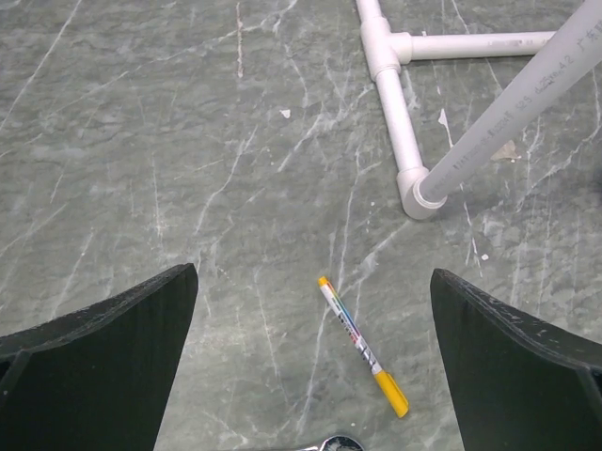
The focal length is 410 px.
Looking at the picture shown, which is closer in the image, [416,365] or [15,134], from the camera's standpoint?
[416,365]

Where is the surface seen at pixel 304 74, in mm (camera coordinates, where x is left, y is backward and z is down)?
(-5, -459, -170)

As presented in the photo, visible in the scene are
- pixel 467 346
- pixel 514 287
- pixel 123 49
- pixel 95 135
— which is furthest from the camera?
pixel 123 49

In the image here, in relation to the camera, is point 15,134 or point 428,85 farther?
point 428,85

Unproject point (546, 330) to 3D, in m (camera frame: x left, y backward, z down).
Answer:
(-0.054, -0.085, 0.023)

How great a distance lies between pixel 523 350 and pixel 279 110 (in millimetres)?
403

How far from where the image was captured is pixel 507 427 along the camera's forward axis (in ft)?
0.266

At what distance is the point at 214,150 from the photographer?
0.425m

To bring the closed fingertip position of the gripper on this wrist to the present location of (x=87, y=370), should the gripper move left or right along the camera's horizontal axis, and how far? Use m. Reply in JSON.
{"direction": "left", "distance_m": 0.048}

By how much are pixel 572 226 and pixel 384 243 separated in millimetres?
213

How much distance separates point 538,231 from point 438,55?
0.747ft

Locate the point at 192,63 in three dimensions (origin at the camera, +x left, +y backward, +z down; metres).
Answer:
(0.118, -0.455, -0.178)

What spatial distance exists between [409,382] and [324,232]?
0.533 feet

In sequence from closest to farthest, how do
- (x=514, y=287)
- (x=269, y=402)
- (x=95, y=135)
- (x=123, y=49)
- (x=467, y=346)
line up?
(x=467, y=346), (x=269, y=402), (x=514, y=287), (x=95, y=135), (x=123, y=49)

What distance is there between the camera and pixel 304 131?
437mm

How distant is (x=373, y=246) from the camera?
0.402m

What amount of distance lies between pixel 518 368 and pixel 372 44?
433 millimetres

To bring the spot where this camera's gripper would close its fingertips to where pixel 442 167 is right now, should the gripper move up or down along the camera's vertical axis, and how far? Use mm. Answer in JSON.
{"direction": "up", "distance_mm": 65}

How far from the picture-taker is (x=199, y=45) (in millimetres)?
463

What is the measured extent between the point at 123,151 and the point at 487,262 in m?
0.386

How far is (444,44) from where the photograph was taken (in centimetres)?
45.2

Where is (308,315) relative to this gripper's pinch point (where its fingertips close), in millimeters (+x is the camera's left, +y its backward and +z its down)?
(-4, -230, 65)

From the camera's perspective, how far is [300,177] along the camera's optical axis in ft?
1.382

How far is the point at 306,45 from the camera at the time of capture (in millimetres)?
472

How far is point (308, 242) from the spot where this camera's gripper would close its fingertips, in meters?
0.251

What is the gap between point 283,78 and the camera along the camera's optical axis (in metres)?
0.456
